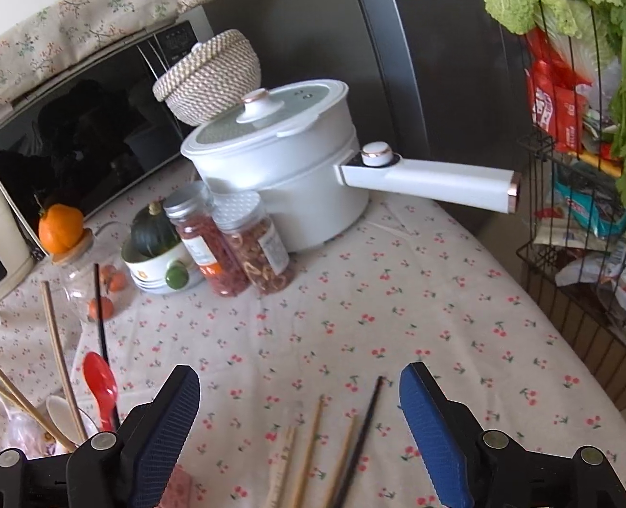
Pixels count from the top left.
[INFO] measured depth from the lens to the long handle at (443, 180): 34 centimetres.
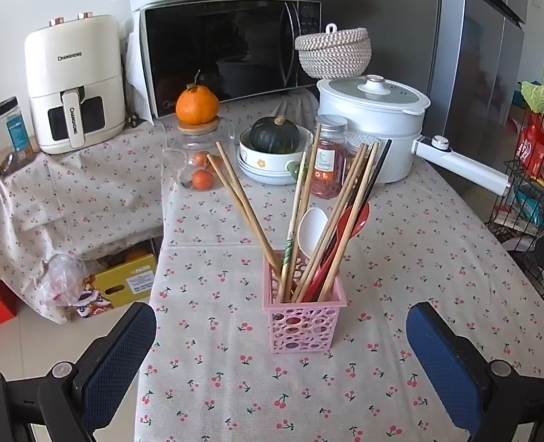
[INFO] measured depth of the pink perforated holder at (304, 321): 28 centimetres.
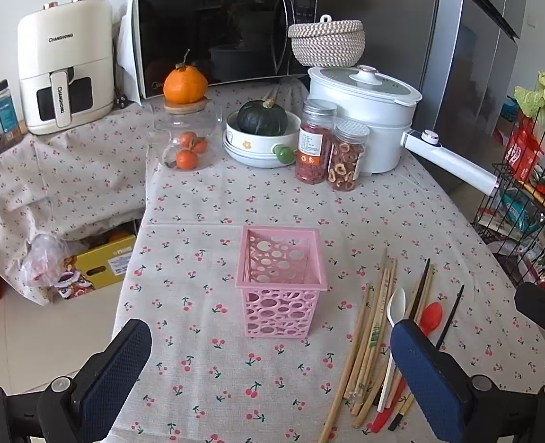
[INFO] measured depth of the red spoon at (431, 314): 32 centimetres.
